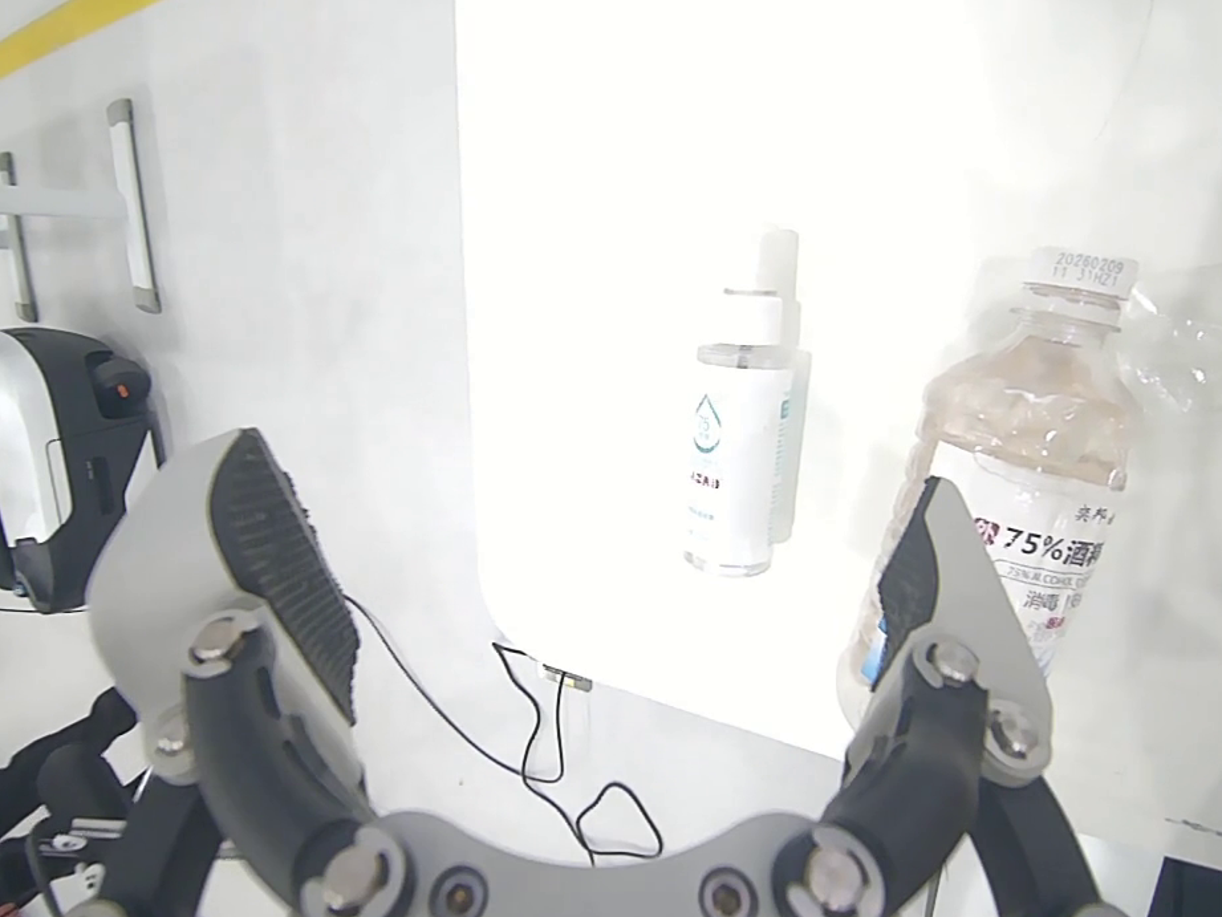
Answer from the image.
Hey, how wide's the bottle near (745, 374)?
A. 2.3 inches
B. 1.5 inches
B

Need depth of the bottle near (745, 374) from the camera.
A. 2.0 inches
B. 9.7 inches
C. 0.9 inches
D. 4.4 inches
B

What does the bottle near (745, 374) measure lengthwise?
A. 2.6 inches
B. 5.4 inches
B

